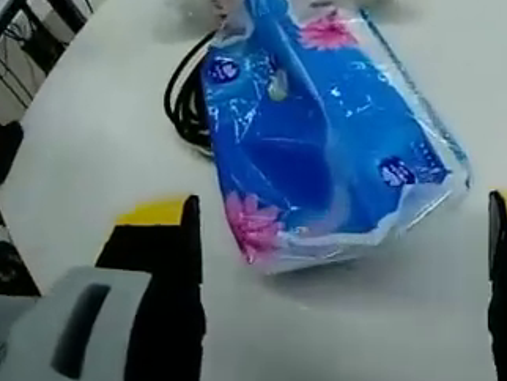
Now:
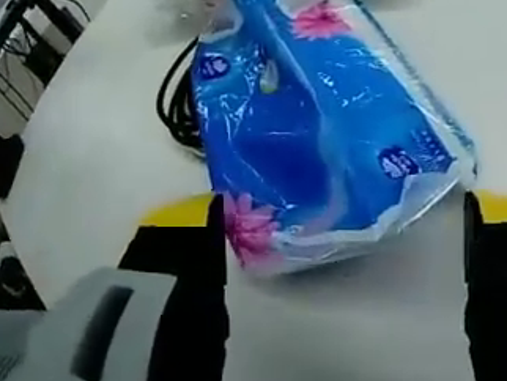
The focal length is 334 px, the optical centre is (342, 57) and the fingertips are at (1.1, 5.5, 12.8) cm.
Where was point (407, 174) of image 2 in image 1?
[404, 183]
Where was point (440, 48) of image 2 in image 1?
[440, 63]
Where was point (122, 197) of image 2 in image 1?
[121, 189]
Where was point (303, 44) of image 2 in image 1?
[311, 54]
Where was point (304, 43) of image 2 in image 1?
[313, 53]
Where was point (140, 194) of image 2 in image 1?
[142, 188]
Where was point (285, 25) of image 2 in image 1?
[295, 36]
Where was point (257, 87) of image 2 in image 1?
[265, 93]
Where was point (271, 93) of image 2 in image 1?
[281, 100]
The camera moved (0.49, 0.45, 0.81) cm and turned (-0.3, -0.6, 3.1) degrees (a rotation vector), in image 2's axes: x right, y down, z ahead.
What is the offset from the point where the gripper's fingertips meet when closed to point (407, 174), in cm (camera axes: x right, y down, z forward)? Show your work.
Match in image 1: (404, 183)
Lens distortion: small
With the camera's turn undone = (404, 183) rotated by (0.3, 0.6, -3.1) degrees = (414, 178)
Shift in x = 414 - 407 = 7 px, too small to triangulate
Depth ≈ 10.2 cm
Right of the camera ≈ 2.1 cm
Down from the camera ≈ 3.8 cm
Offset = (right, down, depth) - fingertips = (2.1, 3.8, 10.2) - (1.1, 5.5, 12.8) = (1.0, -1.7, -2.6) cm
Would closing now pinch that exact spot? maybe
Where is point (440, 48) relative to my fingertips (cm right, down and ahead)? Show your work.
Match in image 1: (440, 63)
Lens distortion: small
With the camera's turn undone = (440, 63) rotated by (0.3, 0.6, -3.1) degrees = (444, 56)
Shift in y = 56 - 48 = 8 px, too small to triangulate
Depth ≈ 16.7 cm
Right of the camera = (x - centre x) * depth / focal length = (440 - 342) * 16.7 / 334 = 4.9 cm
Down from the camera = (y - centre y) * depth / focal length = (48 - 57) * 16.7 / 334 = -0.4 cm
Offset = (right, down, depth) - fingertips = (4.9, -0.4, 16.7) - (1.1, 5.5, 12.8) = (3.8, -5.9, 3.9) cm
Would closing now pinch that exact spot? no
